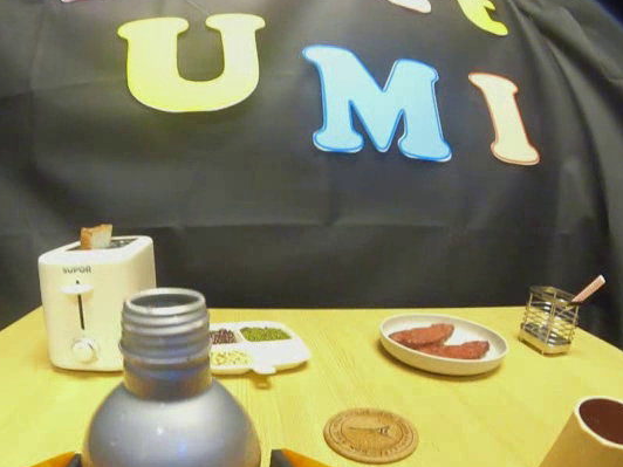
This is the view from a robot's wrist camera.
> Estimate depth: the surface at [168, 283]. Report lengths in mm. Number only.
699
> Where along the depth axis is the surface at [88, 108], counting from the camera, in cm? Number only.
64.8
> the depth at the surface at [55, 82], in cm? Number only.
62.6
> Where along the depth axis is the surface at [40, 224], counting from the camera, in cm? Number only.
62.9
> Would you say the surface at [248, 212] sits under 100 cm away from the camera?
yes
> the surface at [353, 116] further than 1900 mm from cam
no
